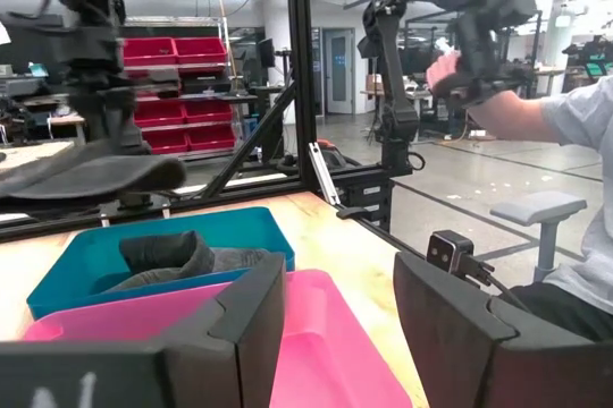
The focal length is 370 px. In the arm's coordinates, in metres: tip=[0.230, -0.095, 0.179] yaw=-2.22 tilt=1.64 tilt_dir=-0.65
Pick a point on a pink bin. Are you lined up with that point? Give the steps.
Pink bin: at (334, 374)
Spot straight below the gripper: below the image
Offset right in the image ≈ 0.005 m
Offset up in the image ≈ 0.170 m
Image right, in the arm's axes = (cos(yaw), sin(yaw)) = (cos(-2.22), sin(-2.22)) = (-0.605, -0.797)
Image up, in the arm's axes = (-sin(yaw), cos(yaw)) = (0.797, -0.605)
Move = offset right · image right + offset up · image up = 0.005 · (-0.605, -0.797) + 0.170 · (0.797, -0.605) = (0.132, -0.107) m
Target = tip + move = (0.230, -0.095) + (0.132, -0.107) = (0.362, -0.202) m
Length of the move = √(0.132² + (-0.107)²) = 0.170 m
Lined up (within 0.02 m)? 0.170 ≥ 0.02, so no
